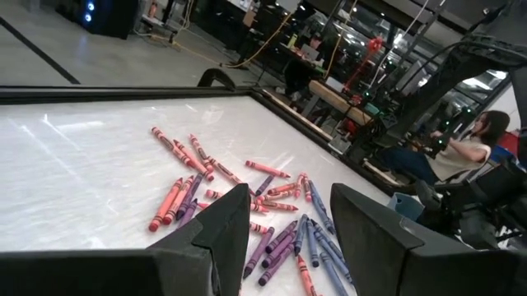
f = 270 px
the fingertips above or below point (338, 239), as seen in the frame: above
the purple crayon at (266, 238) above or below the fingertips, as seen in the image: below
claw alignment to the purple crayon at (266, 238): 10 millimetres left; 147 millimetres down
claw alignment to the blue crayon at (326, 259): 67 millimetres right; 194 millimetres down
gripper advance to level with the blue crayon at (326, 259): 175 millimetres
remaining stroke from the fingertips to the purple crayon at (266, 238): 156 millimetres
